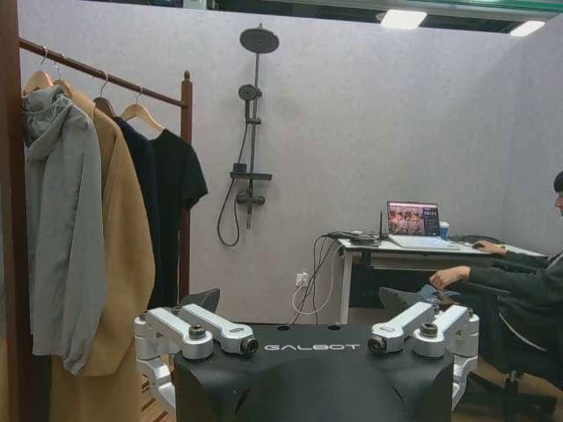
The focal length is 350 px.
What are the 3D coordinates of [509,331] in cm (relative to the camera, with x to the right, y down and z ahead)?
(91.4, 46.7, 137.9)

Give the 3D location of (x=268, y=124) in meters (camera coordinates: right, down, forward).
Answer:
(-0.092, -0.615, 2.351)

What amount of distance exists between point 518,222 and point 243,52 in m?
2.17

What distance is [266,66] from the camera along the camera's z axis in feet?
7.59

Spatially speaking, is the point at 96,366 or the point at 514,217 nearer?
the point at 96,366

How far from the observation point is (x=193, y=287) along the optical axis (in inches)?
94.26

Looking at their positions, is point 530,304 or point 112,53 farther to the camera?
point 112,53

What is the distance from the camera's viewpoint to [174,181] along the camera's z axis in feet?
3.95

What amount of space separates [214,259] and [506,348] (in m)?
1.74

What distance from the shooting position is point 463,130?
94.58 inches

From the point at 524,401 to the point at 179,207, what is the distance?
6.363ft

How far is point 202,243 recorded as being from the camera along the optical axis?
2.41m

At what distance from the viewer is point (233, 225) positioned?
2.41 m

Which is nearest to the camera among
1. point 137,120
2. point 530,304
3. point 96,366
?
point 96,366

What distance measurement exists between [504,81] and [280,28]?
1.59 metres

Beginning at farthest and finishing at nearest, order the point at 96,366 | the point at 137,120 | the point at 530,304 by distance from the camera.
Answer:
the point at 137,120 → the point at 530,304 → the point at 96,366

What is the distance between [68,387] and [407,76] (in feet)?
8.10

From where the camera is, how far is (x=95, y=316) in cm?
80.8

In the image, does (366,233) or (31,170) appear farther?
(366,233)

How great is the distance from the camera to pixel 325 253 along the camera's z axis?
2425 millimetres

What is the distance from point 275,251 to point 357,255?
1.903ft

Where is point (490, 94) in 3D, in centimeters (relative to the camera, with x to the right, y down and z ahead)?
(144.5, -83.8, 238.5)

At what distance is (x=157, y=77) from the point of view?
229.5cm
